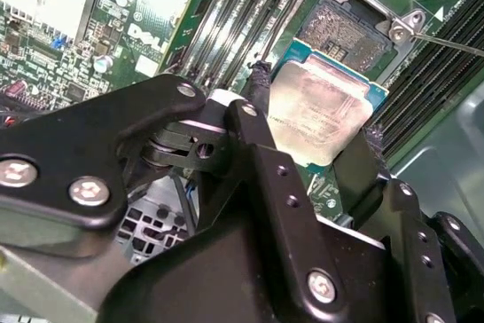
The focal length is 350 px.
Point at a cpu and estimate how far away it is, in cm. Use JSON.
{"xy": [323, 104], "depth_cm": 14.1}
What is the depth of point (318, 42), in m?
0.209
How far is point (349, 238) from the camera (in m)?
0.089
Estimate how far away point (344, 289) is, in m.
0.064
